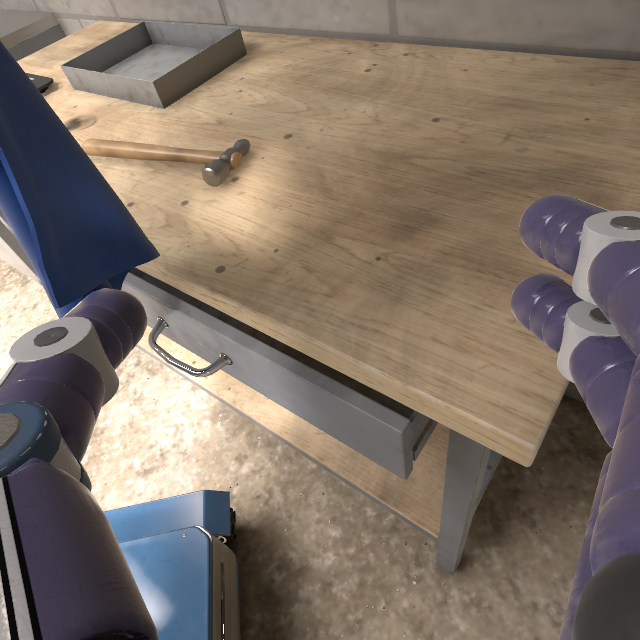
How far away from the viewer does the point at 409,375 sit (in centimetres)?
39.7

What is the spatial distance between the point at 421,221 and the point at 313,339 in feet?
0.653

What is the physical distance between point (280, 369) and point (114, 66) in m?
0.960

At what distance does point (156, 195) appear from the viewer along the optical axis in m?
0.660

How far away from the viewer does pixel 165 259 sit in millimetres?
561

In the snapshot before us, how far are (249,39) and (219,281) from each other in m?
0.764

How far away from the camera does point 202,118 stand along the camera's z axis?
2.614ft

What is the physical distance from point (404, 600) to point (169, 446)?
0.805 m

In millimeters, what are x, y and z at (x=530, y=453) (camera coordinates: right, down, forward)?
(161, 102, 345)

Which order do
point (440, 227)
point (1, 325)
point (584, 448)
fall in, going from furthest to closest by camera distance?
1. point (1, 325)
2. point (584, 448)
3. point (440, 227)

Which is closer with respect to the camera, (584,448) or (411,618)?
(411,618)

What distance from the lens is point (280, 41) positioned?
3.180 feet

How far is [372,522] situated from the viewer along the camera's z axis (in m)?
1.175

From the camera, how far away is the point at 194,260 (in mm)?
550

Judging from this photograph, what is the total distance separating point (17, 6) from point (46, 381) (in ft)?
6.862

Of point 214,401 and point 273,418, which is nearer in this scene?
point 273,418

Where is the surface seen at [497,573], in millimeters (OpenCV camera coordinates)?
(415, 592, 1056)

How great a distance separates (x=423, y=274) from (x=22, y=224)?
36.0 centimetres

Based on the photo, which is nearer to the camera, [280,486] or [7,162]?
[7,162]

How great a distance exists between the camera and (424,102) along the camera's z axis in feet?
2.283

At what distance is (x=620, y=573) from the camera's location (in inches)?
1.59

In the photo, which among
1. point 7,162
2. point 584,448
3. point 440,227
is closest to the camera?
point 7,162

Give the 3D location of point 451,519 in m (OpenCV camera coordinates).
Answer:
(0.223, 0.338, 0.767)
